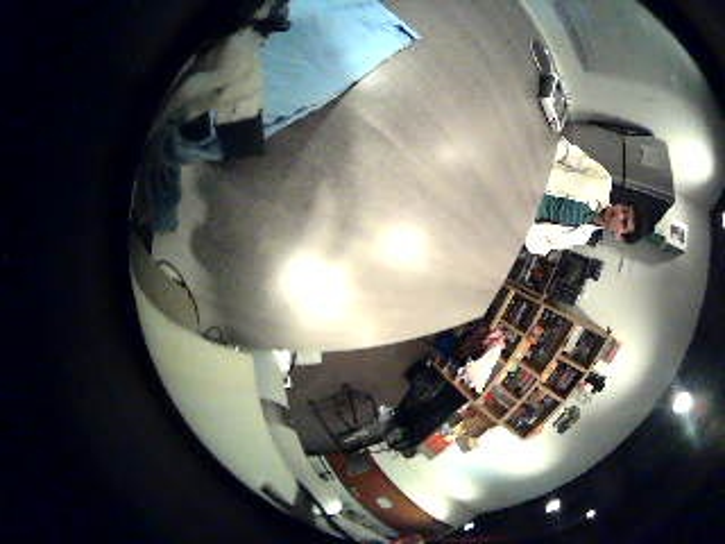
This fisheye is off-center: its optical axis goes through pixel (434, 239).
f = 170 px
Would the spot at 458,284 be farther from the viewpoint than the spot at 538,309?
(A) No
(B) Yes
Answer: A
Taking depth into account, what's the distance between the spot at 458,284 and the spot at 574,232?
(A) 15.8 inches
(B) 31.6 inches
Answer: B
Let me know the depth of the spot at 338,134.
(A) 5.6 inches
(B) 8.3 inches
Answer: A
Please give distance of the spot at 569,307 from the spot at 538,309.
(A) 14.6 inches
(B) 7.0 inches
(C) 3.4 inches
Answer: A
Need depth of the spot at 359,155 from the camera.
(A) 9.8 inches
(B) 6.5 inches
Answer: B
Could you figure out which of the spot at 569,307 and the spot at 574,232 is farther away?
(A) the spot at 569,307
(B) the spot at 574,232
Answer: A
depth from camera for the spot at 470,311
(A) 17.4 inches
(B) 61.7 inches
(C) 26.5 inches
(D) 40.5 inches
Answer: A
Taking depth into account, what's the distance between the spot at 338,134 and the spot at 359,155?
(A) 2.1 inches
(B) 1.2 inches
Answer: B
